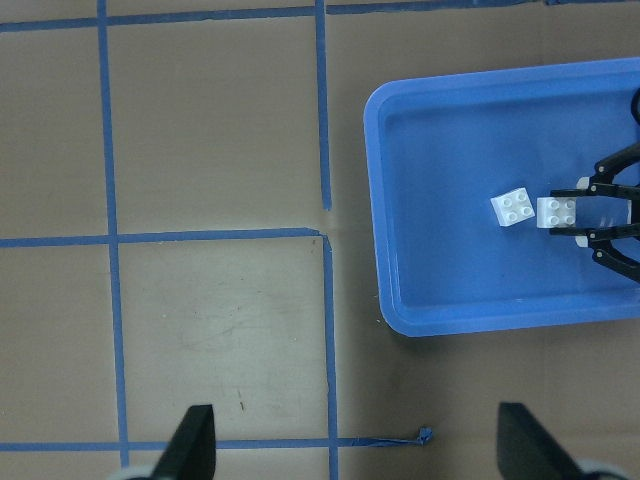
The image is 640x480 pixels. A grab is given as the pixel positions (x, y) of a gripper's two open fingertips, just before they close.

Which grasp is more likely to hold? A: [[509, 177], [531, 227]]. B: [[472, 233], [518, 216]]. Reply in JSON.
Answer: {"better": "A", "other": "finger_hits_object"}

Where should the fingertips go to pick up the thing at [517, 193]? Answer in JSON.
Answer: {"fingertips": [[484, 217], [533, 197]]}

